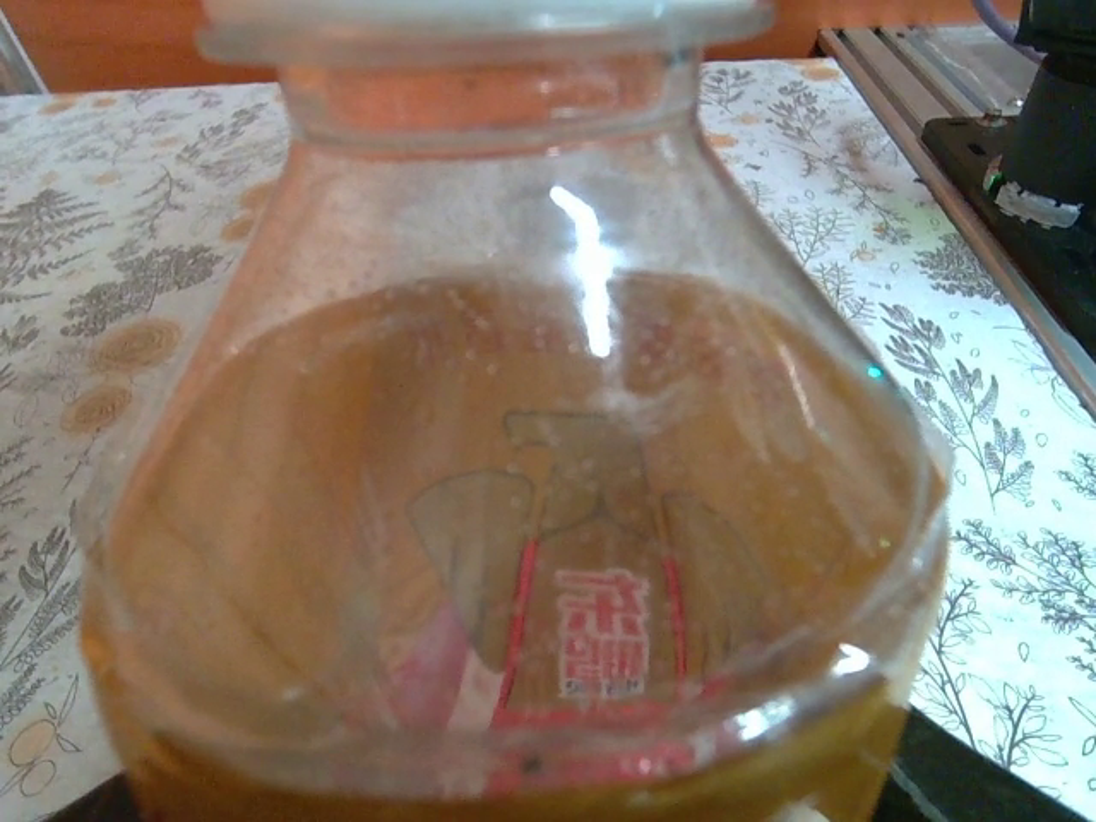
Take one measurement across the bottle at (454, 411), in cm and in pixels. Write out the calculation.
Actual span: about 29.6 cm
Edge pixels: (146, 411), (913, 411)
Span in pixels = 913 - 146 = 767 px
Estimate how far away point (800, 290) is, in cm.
29.9
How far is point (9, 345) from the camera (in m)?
0.309
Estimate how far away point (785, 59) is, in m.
0.568
